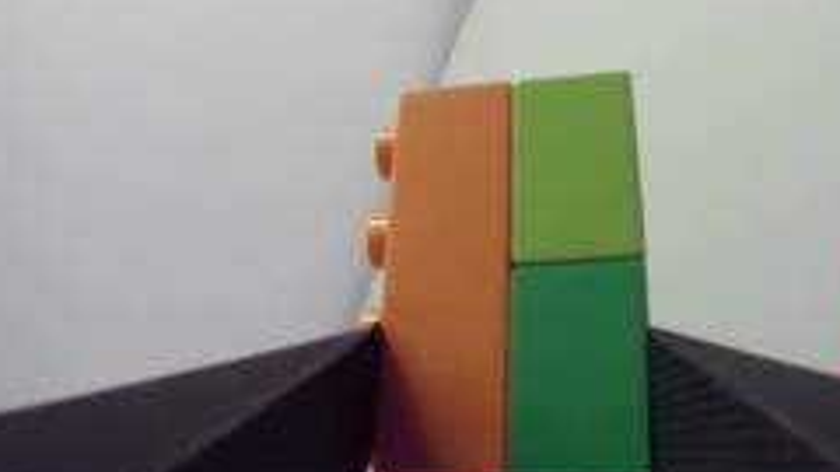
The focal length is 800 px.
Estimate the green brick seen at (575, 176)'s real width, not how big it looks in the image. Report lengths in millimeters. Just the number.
17
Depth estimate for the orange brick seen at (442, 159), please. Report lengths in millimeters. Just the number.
116
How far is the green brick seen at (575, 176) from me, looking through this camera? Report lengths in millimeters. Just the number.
112
